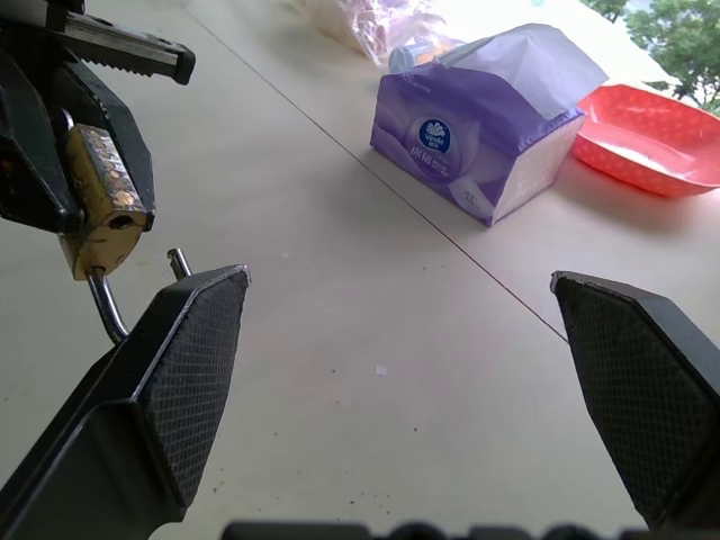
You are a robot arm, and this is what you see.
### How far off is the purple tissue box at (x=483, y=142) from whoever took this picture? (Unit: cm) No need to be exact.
~28 cm

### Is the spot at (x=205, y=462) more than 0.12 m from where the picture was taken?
no

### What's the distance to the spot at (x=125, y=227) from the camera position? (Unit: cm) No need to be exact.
~10 cm

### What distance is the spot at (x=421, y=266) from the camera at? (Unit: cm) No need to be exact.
~29 cm

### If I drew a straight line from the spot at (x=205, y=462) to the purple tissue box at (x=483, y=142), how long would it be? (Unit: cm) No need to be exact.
~26 cm

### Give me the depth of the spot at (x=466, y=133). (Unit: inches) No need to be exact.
~11 in

